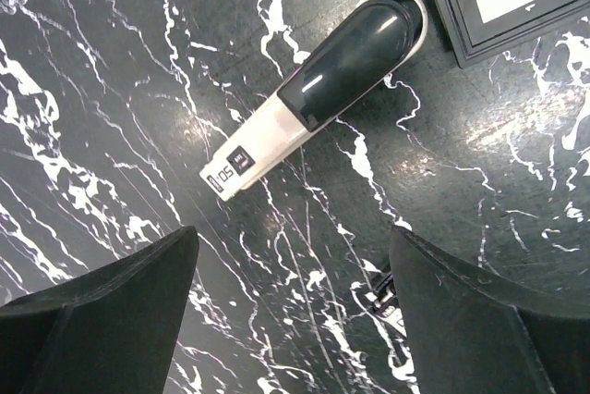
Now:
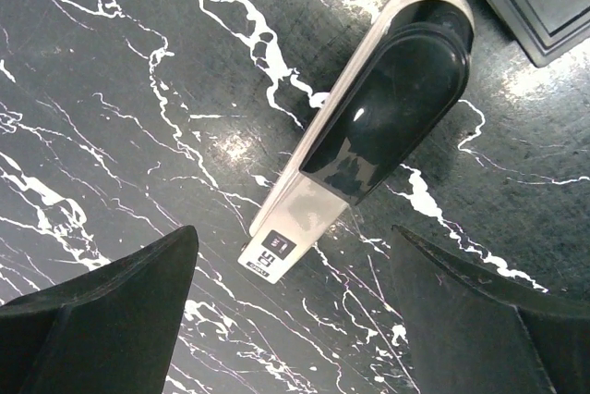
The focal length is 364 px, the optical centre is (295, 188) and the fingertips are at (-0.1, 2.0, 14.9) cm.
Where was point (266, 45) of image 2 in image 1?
[272, 1]
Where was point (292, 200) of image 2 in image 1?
[264, 121]
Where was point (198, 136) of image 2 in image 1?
[192, 63]
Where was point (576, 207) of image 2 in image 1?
[468, 191]
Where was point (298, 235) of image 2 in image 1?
[259, 154]
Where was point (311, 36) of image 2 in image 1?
[309, 4]
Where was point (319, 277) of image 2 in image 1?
[261, 214]
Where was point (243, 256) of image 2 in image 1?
[205, 170]
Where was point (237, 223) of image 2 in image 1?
[203, 149]
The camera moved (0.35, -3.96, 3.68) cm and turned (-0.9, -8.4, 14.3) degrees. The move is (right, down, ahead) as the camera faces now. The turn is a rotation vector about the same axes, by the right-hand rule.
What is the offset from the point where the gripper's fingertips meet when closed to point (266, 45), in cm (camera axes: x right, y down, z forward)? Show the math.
Match in image 1: (272, 1)
Lens distortion: small
Corrected for the turn = (272, 1) rotated by (0.9, 8.4, -14.3) degrees = (279, 0)
Disparity in y = 0 - 45 = -45 px
Pixels from centre = 0 - 188 = -188 px
Depth = (focal length * move down - pixels from centre * move ahead) / disparity = (364 * (-3.96) - (-188) * 3.68) / (-45) = (-1441.44 - (-691.84)) / (-45) = -749.6 / (-45) = 16.7 cm
Right of the camera = (x - centre x) * depth / focal length = (266 - 295) * 16.7 / 364 = -1.3 cm
Down from the camera = (y - centre y) * depth / focal length = (45 - 188) * 16.7 / 364 = -6.6 cm
From the fingertips = (right, down, depth) - fingertips = (-1.3, -6.6, 16.7) - (-0.1, 2.0, 14.9) = (-1.2, -8.6, 1.8) cm
Would closing now pinch that exact spot? no
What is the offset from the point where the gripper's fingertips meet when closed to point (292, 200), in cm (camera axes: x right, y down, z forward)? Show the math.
Match in image 1: (264, 121)
Lens distortion: small
Corrected for the turn = (264, 121) rotated by (0.9, 8.4, -14.3) degrees = (301, 119)
Disparity in y = 119 - 200 = -81 px
Pixels from centre = 119 - 188 = -69 px
Depth = (focal length * move down - pixels from centre * move ahead) / disparity = (364 * (-3.96) - (-69) * 3.68) / (-81) = (-1441.44 - (-253.92)) / (-81) = -1187.52 / (-81) = 14.7 cm
Right of the camera = (x - centre x) * depth / focal length = (292 - 295) * 14.7 / 364 = -0.1 cm
Down from the camera = (y - centre y) * depth / focal length = (200 - 188) * 14.7 / 364 = 0.5 cm
From the fingertips = (right, down, depth) - fingertips = (-0.1, 0.5, 14.7) - (-0.1, 2.0, 14.9) = (0.0, -1.5, -0.2) cm
Would closing now pinch that exact spot? maybe
